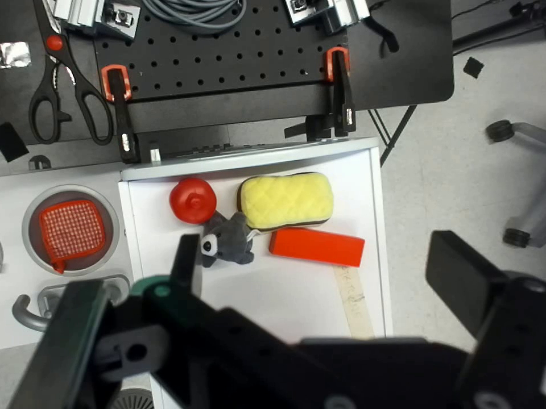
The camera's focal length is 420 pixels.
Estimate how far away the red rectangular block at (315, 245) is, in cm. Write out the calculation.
True size ≈ 9.3 cm
Opposite edges: (271, 239), (362, 253)
Apparent size = √((362 − 271)² + (253 − 239)²) = 92 px
Depth = focal length × true size ÷ apparent size = 420 × 9.3 ÷ 92 = 42.5 cm
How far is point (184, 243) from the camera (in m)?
0.14
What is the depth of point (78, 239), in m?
0.76
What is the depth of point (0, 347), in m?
0.73
